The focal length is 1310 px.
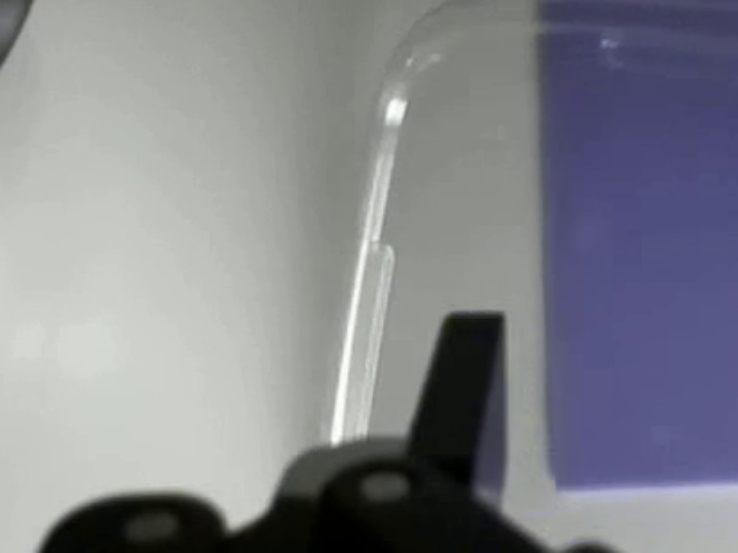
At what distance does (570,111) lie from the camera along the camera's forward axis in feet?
0.843

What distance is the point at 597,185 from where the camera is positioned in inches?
9.83

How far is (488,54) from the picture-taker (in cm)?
27.8

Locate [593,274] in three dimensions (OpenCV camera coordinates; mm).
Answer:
(43, 0, 248)

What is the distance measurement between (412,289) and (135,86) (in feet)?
0.404

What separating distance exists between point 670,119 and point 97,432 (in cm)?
18.6

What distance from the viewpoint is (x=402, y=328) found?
11.27 inches

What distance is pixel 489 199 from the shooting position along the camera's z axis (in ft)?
0.894

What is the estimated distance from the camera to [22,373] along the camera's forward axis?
1.272ft

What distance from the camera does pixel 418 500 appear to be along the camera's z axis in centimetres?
11.6

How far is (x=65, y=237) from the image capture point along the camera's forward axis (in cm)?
38.3

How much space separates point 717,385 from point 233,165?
0.497 feet

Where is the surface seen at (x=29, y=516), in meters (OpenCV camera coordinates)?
(-0.087, 0.063, 0.375)

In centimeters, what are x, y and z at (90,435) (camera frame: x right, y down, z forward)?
(-7.0, 4.1, 36.2)

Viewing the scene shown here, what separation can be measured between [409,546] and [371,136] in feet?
0.653

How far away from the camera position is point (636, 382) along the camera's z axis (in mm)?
238
